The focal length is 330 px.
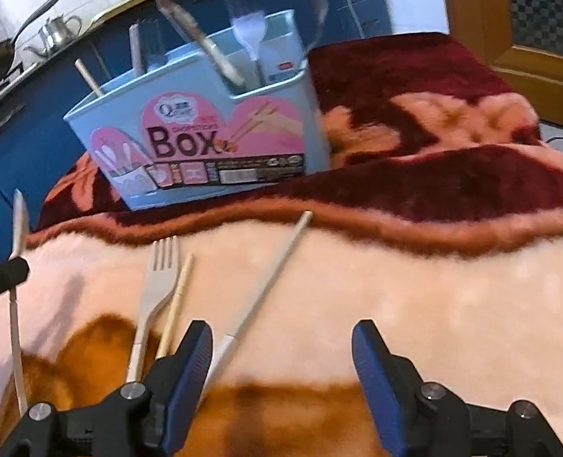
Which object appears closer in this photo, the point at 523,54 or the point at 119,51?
the point at 119,51

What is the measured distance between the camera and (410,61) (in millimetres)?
327

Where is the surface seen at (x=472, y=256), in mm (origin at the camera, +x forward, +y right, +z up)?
(145, 95, -13)

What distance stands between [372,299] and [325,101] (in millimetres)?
220

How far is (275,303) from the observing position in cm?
16.5

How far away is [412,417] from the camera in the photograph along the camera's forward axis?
0.218 feet

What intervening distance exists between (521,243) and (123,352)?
0.755 ft

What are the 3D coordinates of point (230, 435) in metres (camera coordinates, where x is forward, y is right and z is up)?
(0.122, -0.022, -0.089)

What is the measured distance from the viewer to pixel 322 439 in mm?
111

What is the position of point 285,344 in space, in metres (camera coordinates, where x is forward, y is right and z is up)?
(0.148, 0.002, -0.054)

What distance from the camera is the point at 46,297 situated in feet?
0.77

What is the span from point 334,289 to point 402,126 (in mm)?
161

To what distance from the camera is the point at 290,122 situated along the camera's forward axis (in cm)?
20.6

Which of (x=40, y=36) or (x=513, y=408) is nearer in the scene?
(x=513, y=408)

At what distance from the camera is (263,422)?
0.404ft

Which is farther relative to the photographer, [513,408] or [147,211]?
[147,211]

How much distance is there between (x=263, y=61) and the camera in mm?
228

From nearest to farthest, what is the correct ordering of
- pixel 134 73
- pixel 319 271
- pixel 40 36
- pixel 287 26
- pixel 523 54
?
pixel 319 271 → pixel 287 26 → pixel 134 73 → pixel 40 36 → pixel 523 54

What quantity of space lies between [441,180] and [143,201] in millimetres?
236

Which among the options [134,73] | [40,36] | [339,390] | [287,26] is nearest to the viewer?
[339,390]

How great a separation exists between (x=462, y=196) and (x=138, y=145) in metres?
0.22

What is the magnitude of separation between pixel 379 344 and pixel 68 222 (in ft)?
1.14

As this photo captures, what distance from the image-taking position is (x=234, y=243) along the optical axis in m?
0.20
